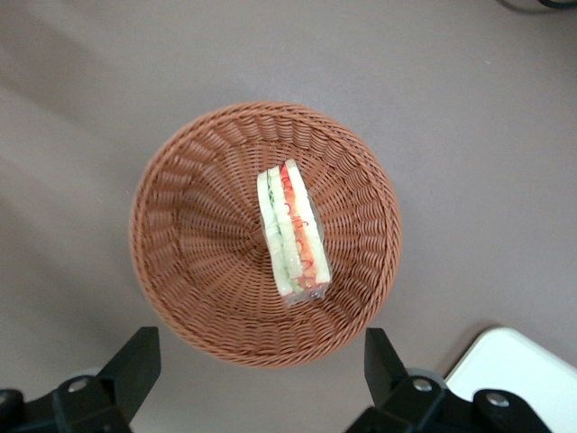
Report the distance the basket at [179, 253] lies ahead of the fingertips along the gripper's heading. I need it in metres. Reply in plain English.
Depth-wise, along the approach, the basket at [179, 253] lies in front of the fingers by 0.261 meters.
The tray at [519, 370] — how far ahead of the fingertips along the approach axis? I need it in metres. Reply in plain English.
Ignoring sideways offset, the tray at [519, 370] is ahead of the fingertips along the gripper's axis by 0.258 meters.
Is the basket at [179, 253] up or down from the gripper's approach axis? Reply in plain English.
In the end effector's frame, the vertical direction toward the basket at [179, 253] is down.
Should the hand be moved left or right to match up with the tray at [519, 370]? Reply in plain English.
To reach the tray at [519, 370], the hand has to go right.
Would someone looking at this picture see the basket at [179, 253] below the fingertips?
No.
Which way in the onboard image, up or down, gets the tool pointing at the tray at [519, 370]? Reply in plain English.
Judging by the wrist camera, the tool tip reaches alignment with the tray at [519, 370] by moving down.
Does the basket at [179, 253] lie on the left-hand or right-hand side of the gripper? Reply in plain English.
In the photo, the basket at [179, 253] is found to the left of the gripper.
